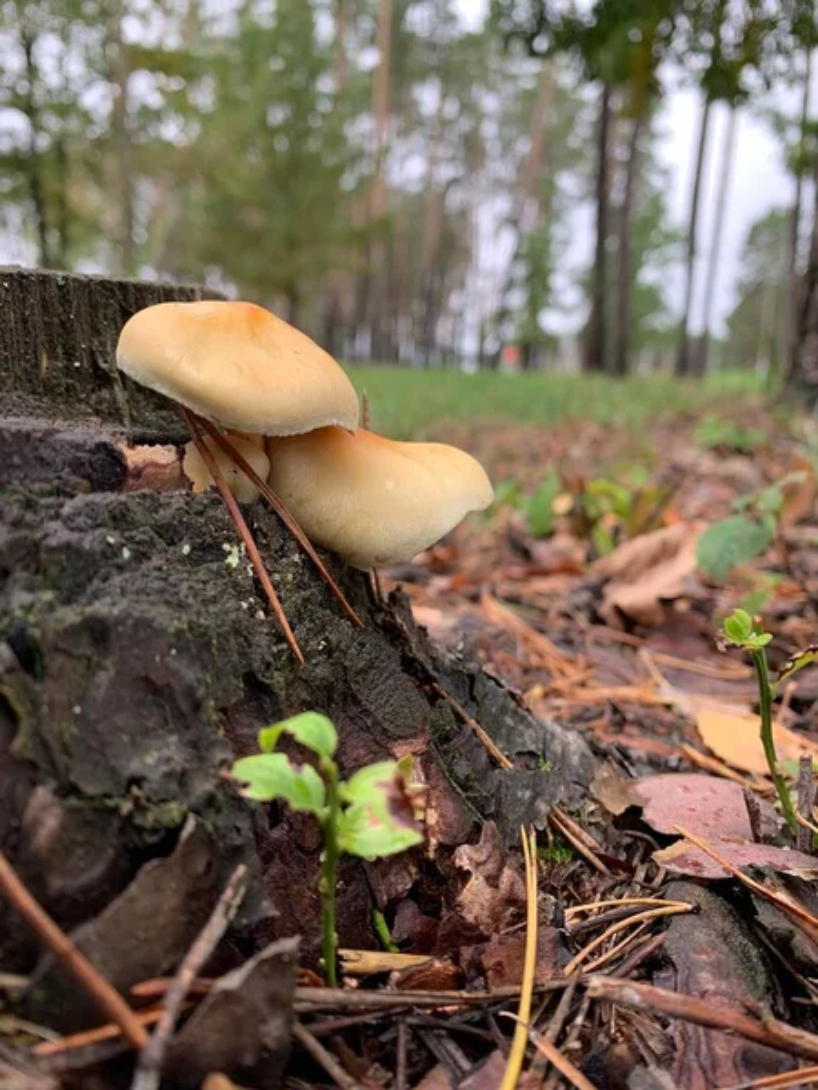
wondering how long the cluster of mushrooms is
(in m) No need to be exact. Approximately 0.07 m.
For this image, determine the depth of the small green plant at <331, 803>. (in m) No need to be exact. Approximately 0.21 m.
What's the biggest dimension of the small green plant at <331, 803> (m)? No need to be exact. Approximately 0.04 m.
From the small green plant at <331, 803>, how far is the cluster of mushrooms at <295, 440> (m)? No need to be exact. Approximately 0.07 m.
